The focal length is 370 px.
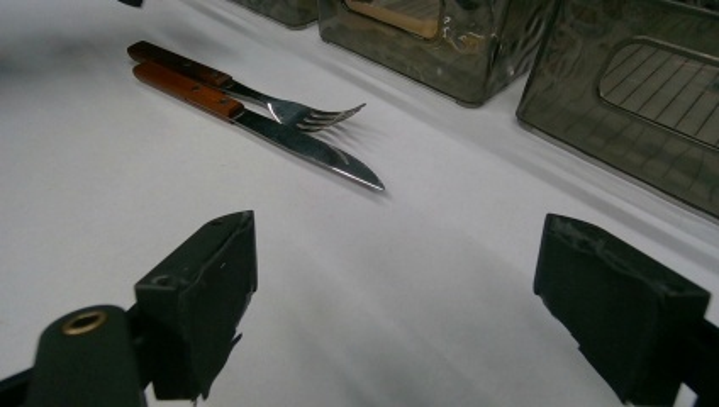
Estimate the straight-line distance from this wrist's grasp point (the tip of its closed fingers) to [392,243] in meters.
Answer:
0.051

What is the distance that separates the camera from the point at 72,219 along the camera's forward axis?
17.6cm

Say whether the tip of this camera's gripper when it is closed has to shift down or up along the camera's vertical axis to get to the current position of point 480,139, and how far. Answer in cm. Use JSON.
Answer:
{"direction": "up", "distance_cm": 4.2}

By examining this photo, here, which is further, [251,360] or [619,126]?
[619,126]

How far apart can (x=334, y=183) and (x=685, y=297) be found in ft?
0.475

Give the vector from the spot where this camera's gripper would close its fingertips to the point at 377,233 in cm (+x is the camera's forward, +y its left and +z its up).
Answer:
(5.3, 0.1, -0.7)

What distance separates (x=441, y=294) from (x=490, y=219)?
0.047m

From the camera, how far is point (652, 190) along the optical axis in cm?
18.0

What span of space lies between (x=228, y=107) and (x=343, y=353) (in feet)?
0.533

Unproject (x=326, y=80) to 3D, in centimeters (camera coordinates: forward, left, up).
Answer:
(25.4, 2.3, 8.5)

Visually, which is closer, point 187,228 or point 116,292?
point 116,292

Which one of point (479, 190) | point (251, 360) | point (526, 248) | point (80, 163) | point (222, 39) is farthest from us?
point (222, 39)

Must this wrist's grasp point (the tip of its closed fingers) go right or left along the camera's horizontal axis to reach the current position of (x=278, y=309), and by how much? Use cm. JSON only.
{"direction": "left", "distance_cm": 4.0}

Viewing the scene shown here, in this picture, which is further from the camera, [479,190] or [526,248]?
[479,190]

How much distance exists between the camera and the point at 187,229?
170 millimetres

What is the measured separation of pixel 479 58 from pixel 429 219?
0.103 m

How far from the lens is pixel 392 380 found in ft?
0.406

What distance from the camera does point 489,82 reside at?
0.219m

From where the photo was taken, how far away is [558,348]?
0.129 meters

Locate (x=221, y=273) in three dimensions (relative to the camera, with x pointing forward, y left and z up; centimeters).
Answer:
(7.2, 2.7, -1.4)

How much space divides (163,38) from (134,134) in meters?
0.136

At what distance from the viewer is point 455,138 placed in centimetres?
20.9

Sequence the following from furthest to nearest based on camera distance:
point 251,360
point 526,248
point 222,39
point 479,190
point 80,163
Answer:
point 222,39
point 80,163
point 479,190
point 526,248
point 251,360

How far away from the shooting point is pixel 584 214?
0.171m

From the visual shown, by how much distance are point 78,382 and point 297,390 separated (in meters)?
0.088

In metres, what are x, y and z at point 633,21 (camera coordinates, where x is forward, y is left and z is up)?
(0.151, -0.113, 0.075)

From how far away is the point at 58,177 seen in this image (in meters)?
0.196
